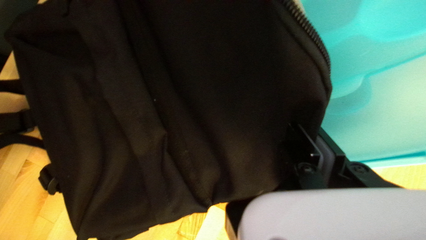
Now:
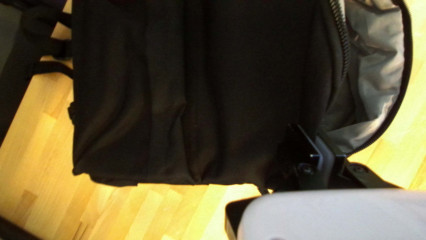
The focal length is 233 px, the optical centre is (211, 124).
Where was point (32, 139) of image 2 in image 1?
out of view
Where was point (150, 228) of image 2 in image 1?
out of view
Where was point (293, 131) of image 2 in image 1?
on the gripper
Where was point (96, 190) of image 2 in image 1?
out of view
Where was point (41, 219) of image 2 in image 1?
out of view
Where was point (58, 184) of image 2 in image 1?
out of view
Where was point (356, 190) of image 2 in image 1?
on the gripper
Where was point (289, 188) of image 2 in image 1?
on the gripper
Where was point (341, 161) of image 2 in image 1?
on the gripper
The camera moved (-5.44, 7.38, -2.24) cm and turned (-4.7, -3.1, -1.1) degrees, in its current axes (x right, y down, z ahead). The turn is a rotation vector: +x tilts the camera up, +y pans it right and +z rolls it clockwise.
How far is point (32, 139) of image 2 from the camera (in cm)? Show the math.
Match in image 1: out of view, so can't triangulate
Depth by eye ≈ 40.8 cm
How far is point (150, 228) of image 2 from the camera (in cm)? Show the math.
Match in image 1: out of view, so can't triangulate
Depth by eye ≈ 39.8 cm
